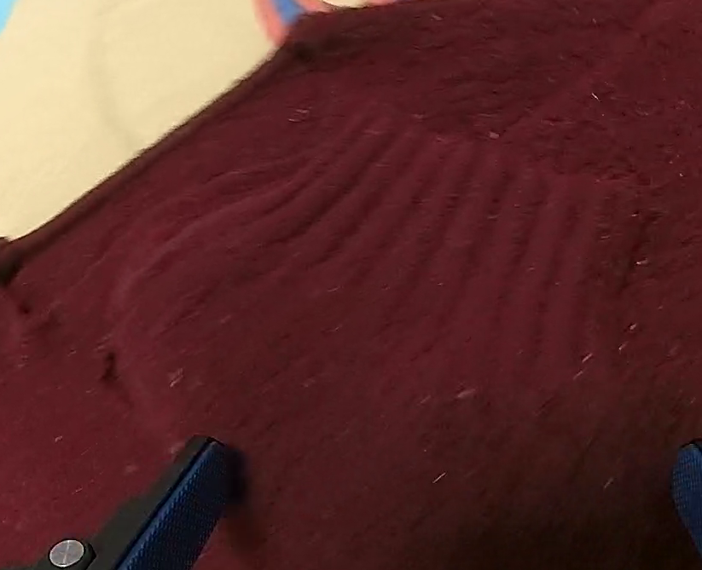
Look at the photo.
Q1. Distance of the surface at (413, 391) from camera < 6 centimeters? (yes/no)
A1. no

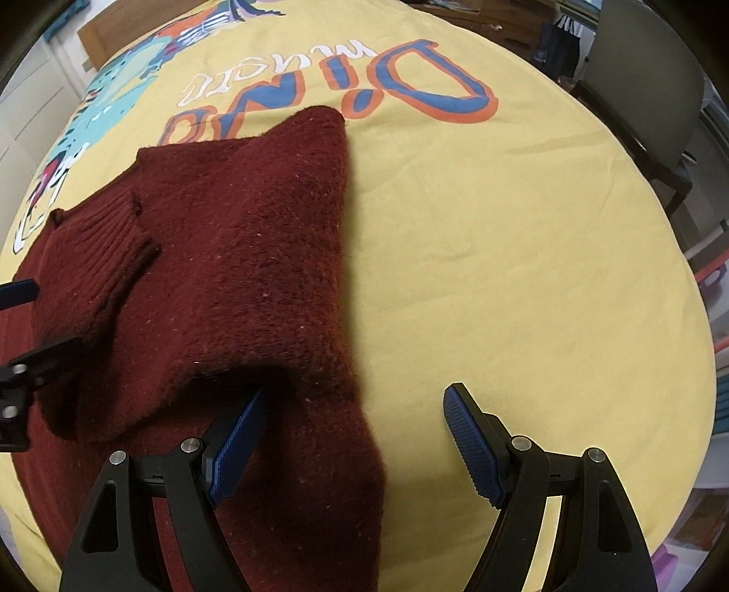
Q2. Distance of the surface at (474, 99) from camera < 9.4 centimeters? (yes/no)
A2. no

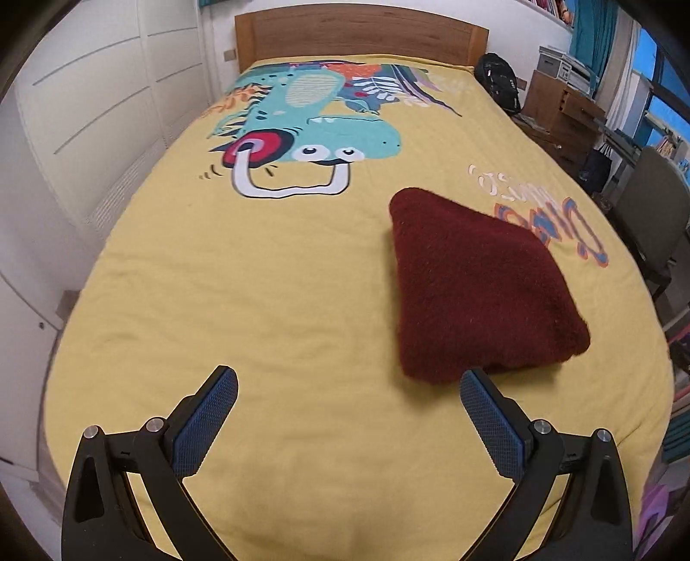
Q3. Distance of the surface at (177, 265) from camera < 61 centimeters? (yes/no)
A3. yes

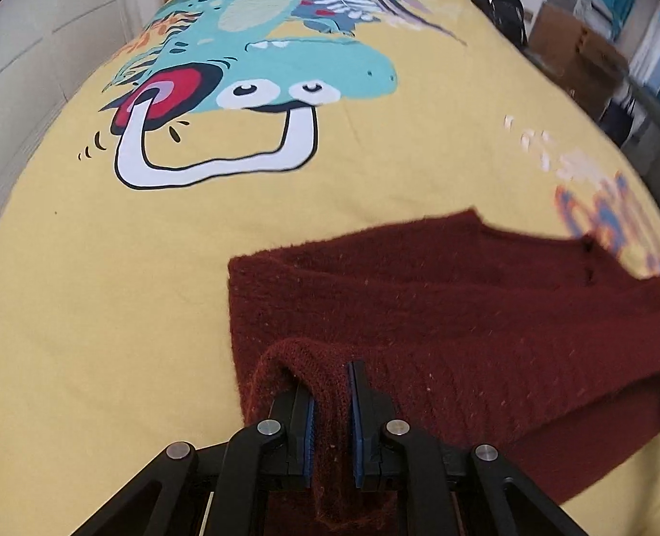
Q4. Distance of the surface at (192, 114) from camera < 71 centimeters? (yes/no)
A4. yes

